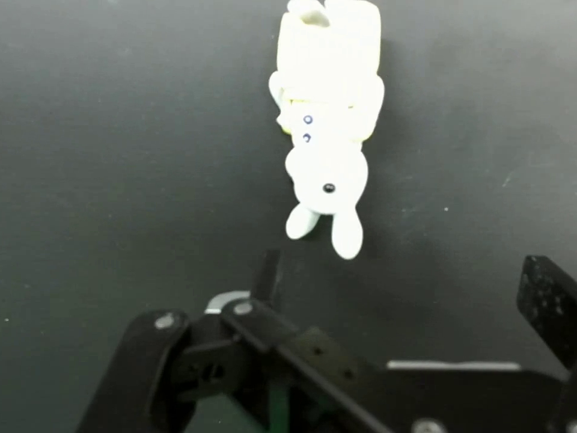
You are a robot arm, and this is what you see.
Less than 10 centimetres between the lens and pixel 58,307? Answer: No.
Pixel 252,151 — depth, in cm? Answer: 19.8 centimetres, roughly.
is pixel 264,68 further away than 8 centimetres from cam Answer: Yes.
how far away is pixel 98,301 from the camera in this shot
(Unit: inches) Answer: Depth: 9.0 inches.
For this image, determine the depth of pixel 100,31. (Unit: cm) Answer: Somewhere near 18.8 centimetres.
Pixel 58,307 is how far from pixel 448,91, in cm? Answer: Looks like 21.4 centimetres.
